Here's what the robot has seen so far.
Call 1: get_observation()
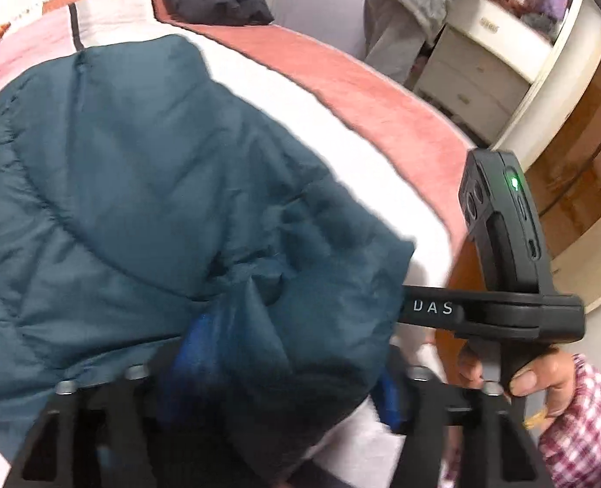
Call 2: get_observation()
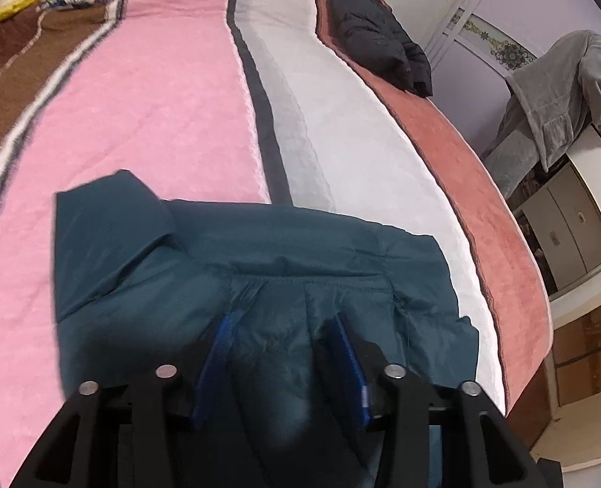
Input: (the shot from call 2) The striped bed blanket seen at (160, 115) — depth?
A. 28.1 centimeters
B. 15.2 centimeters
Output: A
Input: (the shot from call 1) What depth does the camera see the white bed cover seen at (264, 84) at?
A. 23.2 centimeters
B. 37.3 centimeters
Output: B
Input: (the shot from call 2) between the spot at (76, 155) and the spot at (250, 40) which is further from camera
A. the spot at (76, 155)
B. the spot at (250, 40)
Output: B
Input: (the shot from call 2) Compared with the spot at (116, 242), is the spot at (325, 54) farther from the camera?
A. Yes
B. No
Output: A
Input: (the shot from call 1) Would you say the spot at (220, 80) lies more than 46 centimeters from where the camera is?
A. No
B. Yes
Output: A
